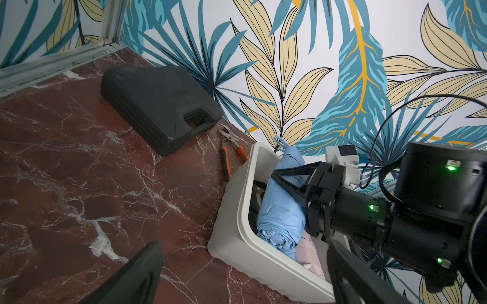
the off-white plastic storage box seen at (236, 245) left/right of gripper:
left
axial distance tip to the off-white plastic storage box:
0.105 meters
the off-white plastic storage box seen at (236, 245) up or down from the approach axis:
down
